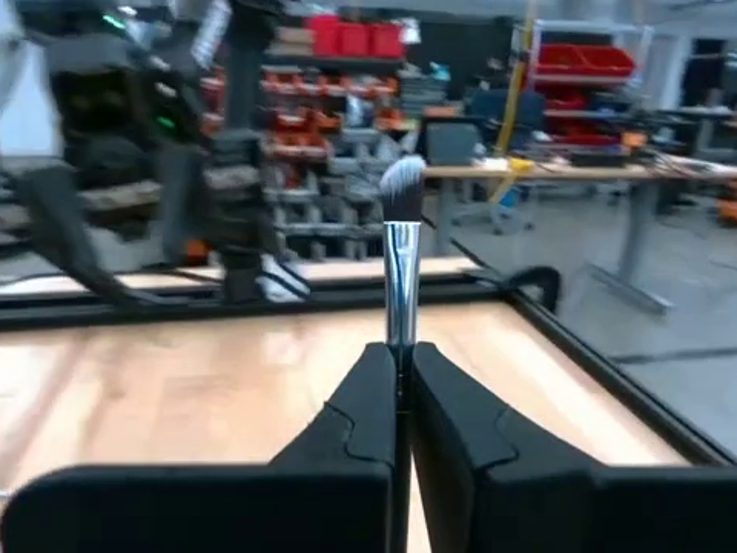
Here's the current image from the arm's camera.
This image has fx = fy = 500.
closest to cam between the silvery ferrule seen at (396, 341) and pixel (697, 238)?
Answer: The silvery ferrule seen at (396, 341), I think.
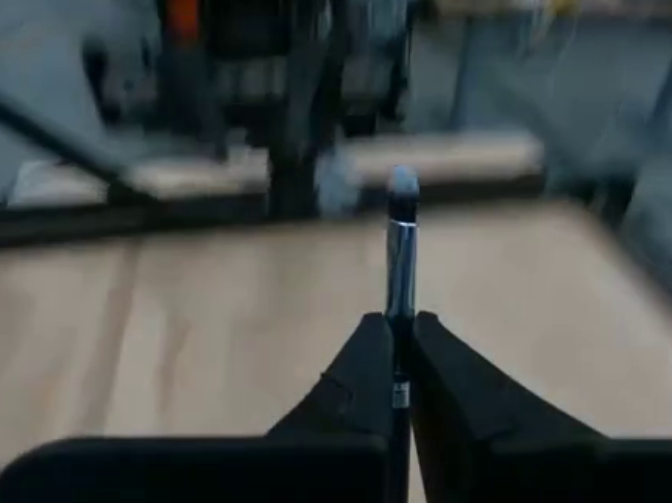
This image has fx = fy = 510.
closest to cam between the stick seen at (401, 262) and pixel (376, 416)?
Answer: Pixel (376, 416), I think.
